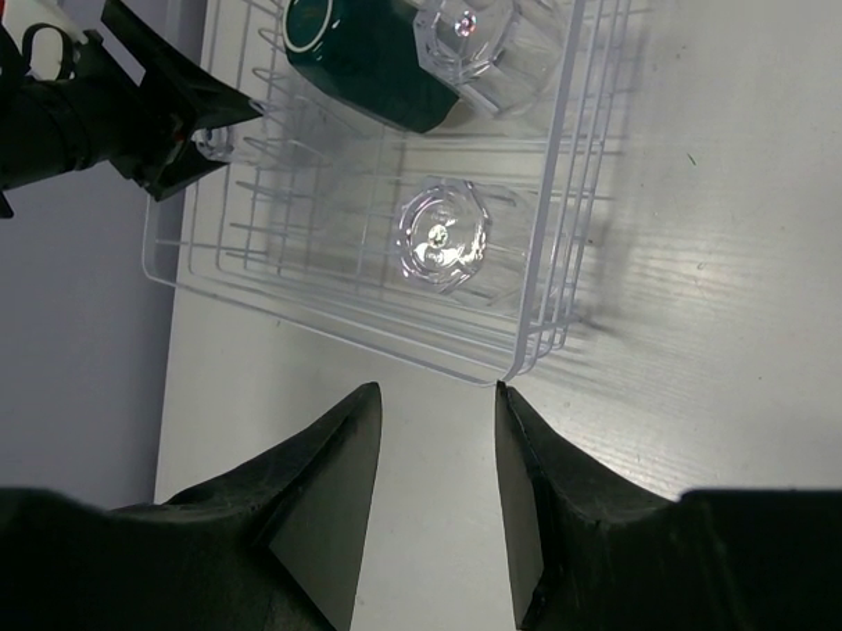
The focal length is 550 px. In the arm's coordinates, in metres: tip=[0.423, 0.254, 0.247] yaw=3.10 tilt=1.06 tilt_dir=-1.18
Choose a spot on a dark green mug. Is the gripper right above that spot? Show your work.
Dark green mug: pixel (353, 47)
Where the gripper would land: (677, 371)
Offset right in the picture ≈ -0.148 m
Offset up in the picture ≈ 0.195 m
Picture right, in the arm's axes = (cos(yaw), sin(yaw)) = (cos(3.10), sin(3.10)) = (-0.999, 0.042)
Picture up, in the arm's axes = (-sin(yaw), cos(yaw)) = (-0.042, -0.999)
Move = offset right · picture right + offset up · picture up = -0.148 · (-0.999, 0.042) + 0.195 · (-0.042, -0.999) = (0.140, -0.201) m
New position = tip + move = (0.423, 0.254) + (0.140, -0.201) = (0.563, 0.053) m
Distance to move = √(0.140² + (-0.201)²) = 0.245 m
Lined up (within 0.02 m)? 0.245 ≥ 0.02, so no
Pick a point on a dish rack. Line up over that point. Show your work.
Dish rack: pixel (291, 241)
Where the gripper would land: (677, 371)
Offset right in the picture ≈ -0.369 m
Offset up in the picture ≈ 0.124 m
Picture right, in the arm's axes = (cos(yaw), sin(yaw)) = (cos(3.10), sin(3.10)) = (-0.999, 0.042)
Picture up, in the arm's axes = (-sin(yaw), cos(yaw)) = (-0.042, -0.999)
Move = offset right · picture right + offset up · picture up = -0.369 · (-0.999, 0.042) + 0.124 · (-0.042, -0.999) = (0.363, -0.139) m
New position = tip + move = (0.423, 0.254) + (0.363, -0.139) = (0.786, 0.115) m
Distance to move = √(0.363² + (-0.139)²) = 0.389 m
Lined up before moving (within 0.02 m)? 0.389 ≥ 0.02, so no
